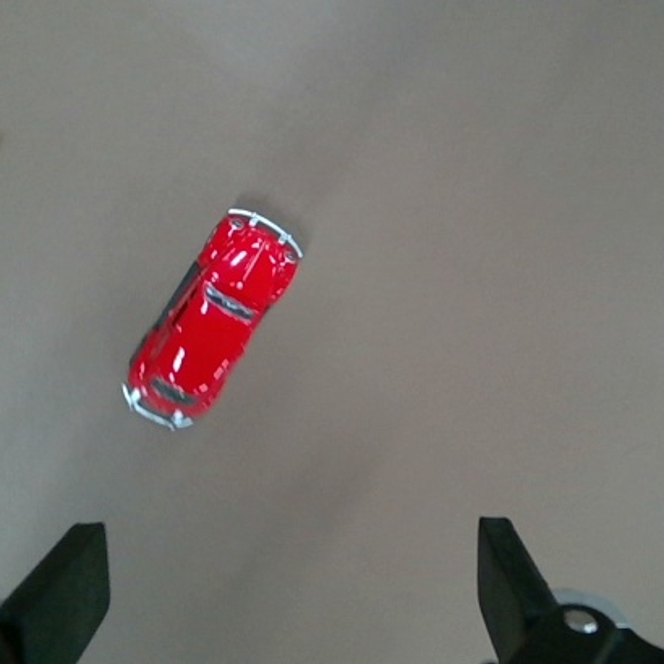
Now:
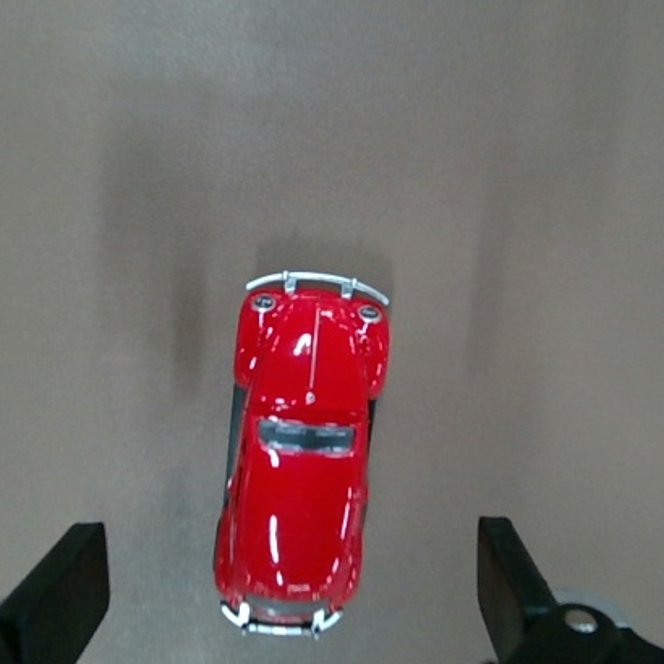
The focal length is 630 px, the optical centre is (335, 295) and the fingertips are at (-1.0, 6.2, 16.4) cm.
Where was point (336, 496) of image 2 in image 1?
[231, 342]
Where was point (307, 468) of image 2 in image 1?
[221, 321]
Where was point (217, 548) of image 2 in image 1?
[139, 349]
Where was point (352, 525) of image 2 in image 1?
[223, 372]
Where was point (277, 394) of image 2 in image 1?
[223, 275]
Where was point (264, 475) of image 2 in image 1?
[194, 315]
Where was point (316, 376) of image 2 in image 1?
[248, 276]
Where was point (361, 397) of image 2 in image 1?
[265, 299]
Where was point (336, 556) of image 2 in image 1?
[206, 383]
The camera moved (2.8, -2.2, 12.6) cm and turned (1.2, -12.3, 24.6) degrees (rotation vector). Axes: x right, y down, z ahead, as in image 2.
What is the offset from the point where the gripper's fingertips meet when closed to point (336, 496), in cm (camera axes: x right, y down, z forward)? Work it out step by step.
Match in image 1: (231, 342)
Lens distortion: small
With the camera's turn undone = (231, 342) rotated by (-1.2, 12.3, -24.6) degrees = (395, 365)
Shift in y = 365 - 496 = -131 px
Pixels from centre = 365 - 295 = 70 px
Depth = (focal length * move down - pixels from centre * move ahead) / shift = (630 * (-2.2) - 70 * 12.6) / (-131) = (-1386 - 882) / (-131) = -2268 / (-131) = 17.3 cm
Right of the camera = (x - centre x) * depth / focal length = (336 - 335) * 17.3 / 630 = 0.0 cm
Down from the camera = (y - centre y) * depth / focal length = (496 - 295) * 17.3 / 630 = 5.5 cm
From the fingertips = (right, down, depth) - fingertips = (0.0, 5.5, 17.3) - (-1.0, 6.2, 16.4) = (1.0, -0.7, 0.9) cm
If I closed now, would that point be between the fingertips? maybe
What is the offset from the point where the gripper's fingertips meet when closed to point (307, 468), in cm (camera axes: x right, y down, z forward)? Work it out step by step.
Match in image 1: (221, 321)
Lens distortion: small
With the camera's turn undone = (221, 321) rotated by (-1.2, 12.3, -24.6) degrees = (377, 350)
Shift in y = 350 - 468 = -118 px
Pixels from centre = 350 - 295 = 55 px
Depth = (focal length * move down - pixels from centre * move ahead) / shift = (630 * (-2.2) - 55 * 12.6) / (-118) = (-1386 - 693) / (-118) = -2079 / (-118) = 17.6 cm
Right of the camera = (x - centre x) * depth / focal length = (307 - 335) * 17.6 / 630 = -0.8 cm
Down from the camera = (y - centre y) * depth / focal length = (468 - 295) * 17.6 / 630 = 4.8 cm
From the fingertips = (right, down, depth) - fingertips = (-0.8, 4.8, 17.6) - (-1.0, 6.2, 16.4) = (0.2, -1.4, 1.2) cm
If I closed now, would that point be between the fingertips? maybe
